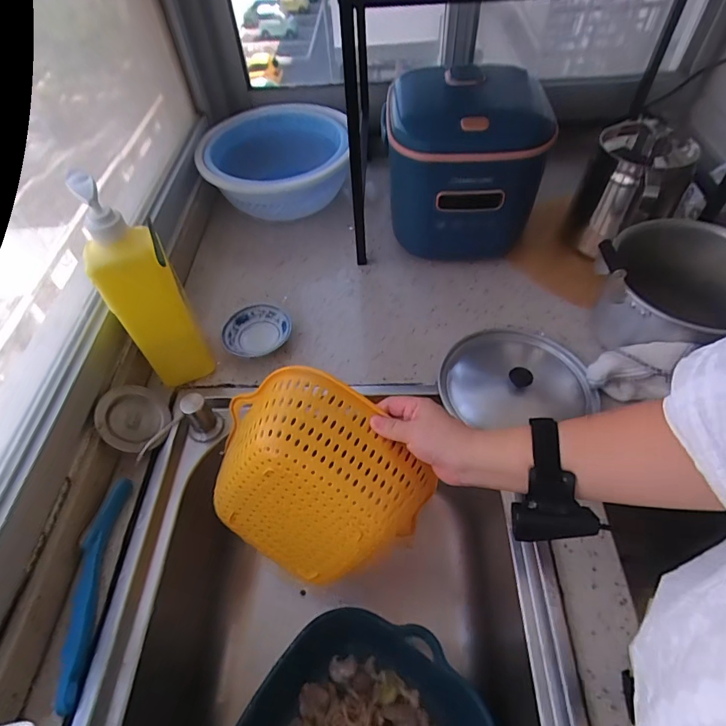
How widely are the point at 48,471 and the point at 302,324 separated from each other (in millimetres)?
354

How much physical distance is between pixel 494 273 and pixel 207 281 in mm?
455

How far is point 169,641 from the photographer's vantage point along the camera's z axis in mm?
563

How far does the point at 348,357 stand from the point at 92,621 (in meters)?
0.408

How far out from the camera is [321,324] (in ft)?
2.189

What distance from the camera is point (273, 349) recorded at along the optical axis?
0.629 meters

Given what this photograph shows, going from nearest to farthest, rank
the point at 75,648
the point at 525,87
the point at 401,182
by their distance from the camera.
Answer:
the point at 75,648 < the point at 401,182 < the point at 525,87

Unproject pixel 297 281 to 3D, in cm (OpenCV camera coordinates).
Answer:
(-10.5, -13.0, 71.8)

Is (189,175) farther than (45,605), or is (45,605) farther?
(189,175)

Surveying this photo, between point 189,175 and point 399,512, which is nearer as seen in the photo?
point 399,512

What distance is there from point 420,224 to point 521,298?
19.1cm

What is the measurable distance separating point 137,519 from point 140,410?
129 millimetres

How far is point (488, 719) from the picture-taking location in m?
0.472

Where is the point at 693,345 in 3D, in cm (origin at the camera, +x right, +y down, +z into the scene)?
(37.1, -2.0, 50.2)

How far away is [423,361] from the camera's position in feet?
2.051

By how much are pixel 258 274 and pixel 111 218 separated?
0.313 metres

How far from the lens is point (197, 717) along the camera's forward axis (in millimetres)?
535

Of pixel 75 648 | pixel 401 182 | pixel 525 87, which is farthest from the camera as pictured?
pixel 525 87

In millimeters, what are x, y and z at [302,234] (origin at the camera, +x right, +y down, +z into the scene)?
(-107, -224, 784)

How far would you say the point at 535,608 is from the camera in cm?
43.8

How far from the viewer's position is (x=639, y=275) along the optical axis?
0.608 meters

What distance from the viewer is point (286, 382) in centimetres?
46.8
